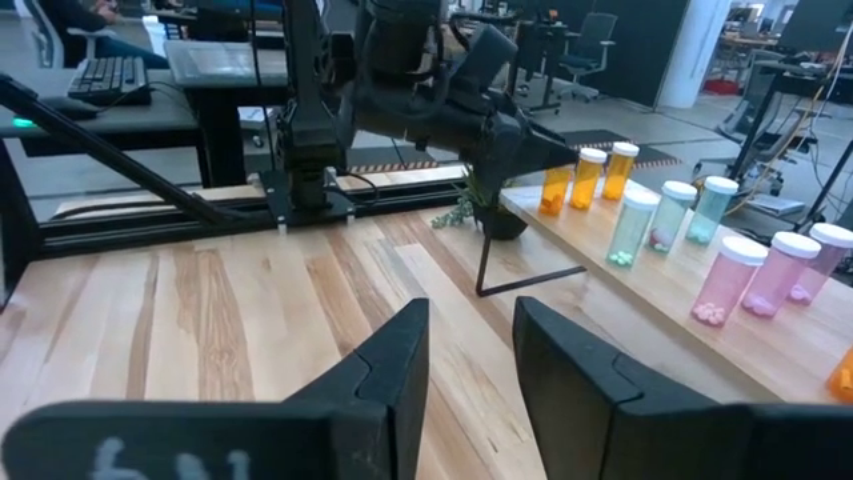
How far does the white cap near (x=792, y=244) sit from the bottle near (x=741, y=255)? No need to be exact. Answer: About 2 inches.
